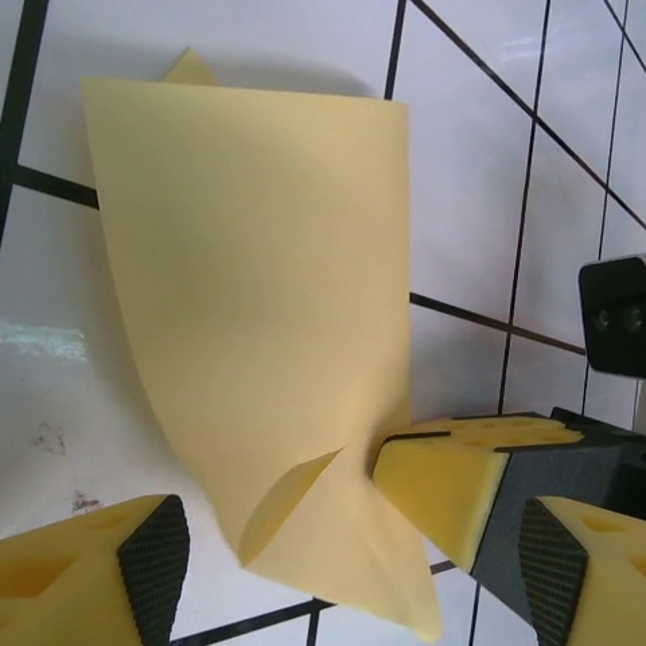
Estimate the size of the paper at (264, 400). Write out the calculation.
Actual span ≈ 13.0 cm
Edge pixels: (244, 91), (277, 581)
Apparent span = √((277 - 244)² + (581 - 91)²) = 491 px
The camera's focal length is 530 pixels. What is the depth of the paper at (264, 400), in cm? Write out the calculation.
Depth = focal length × actual span / apparent span = 530 × 13.0 / 491 = 14.0 cm
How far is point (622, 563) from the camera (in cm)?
6.7
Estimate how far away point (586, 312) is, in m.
0.201
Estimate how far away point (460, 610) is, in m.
0.223
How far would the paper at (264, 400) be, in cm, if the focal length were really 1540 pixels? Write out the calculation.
Depth = focal length × actual span / apparent span = 1540 × 13.0 / 491 = 40.8 cm
